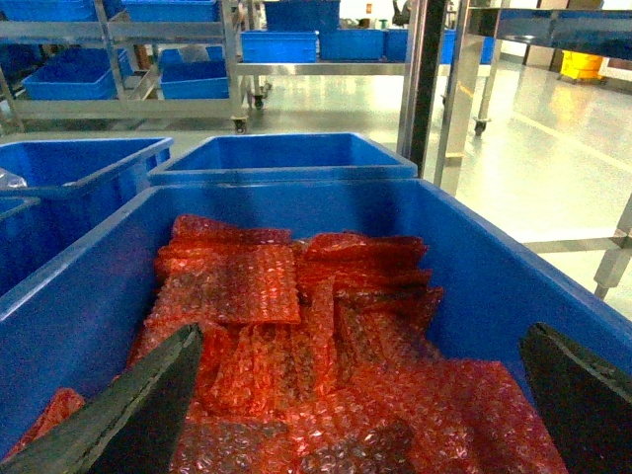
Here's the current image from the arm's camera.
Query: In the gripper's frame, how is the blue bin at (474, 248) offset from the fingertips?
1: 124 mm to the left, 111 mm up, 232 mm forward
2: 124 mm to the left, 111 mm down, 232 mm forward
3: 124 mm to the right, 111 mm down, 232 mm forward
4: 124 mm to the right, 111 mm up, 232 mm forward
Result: 3
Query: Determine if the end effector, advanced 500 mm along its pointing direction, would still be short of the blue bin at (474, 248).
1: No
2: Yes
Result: 1
